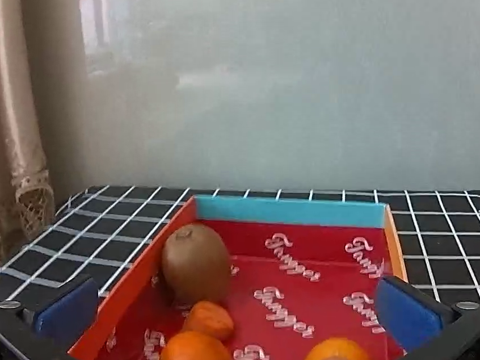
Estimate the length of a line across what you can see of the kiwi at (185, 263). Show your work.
Actual size ≈ 4.8 cm
Edge pixels: (161, 263), (230, 263)
Apparent size = 230 − 161 = 69 px
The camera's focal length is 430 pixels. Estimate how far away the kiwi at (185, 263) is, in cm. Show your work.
Depth = focal length × actual size ÷ apparent size = 430 × 4.8 ÷ 69 = 29.9 cm
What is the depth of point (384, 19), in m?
0.468
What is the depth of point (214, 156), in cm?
57.3
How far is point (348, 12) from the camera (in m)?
0.475
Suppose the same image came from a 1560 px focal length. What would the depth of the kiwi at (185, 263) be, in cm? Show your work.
Depth = focal length × actual size ÷ apparent size = 1560 × 4.8 ÷ 69 = 108.5 cm
